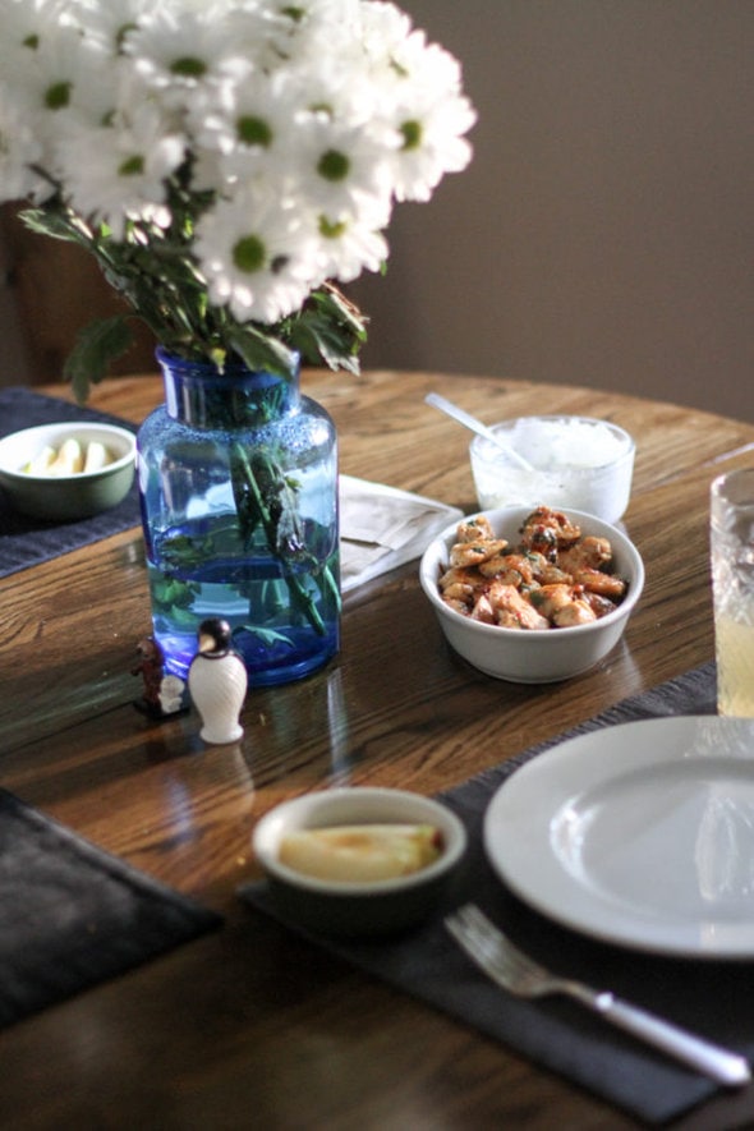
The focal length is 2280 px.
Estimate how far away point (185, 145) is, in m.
1.306
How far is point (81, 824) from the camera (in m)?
1.402
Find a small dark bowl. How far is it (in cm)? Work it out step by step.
Location: (358, 897)
Opposite edges: (263, 867), (460, 859)
Size in the image = √((460 − 263)² + (867 − 859)²) = 197 px
True size ≈ 11.0 cm
Depth = focal length × true size / size in the image = 2280 × 11.0 / 197 = 127.3 cm
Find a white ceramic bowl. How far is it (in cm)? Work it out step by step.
Location: (522, 642)
Opposite edges: (437, 614), (634, 606)
Size in the image = √((634 − 437)² + (614 − 606)²) = 197 px
True size ≈ 13.1 cm
Depth = focal length × true size / size in the image = 2280 × 13.1 / 197 = 151.6 cm
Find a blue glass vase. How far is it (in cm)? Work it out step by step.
Location: (242, 518)
Opposite edges: (211, 364), (267, 684)
Size in the image = √((267 − 211)² + (684 − 364)²) = 325 px
True size ≈ 21.3 cm
Depth = focal length × true size / size in the image = 2280 × 21.3 / 325 = 149.4 cm
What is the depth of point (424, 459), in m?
1.908
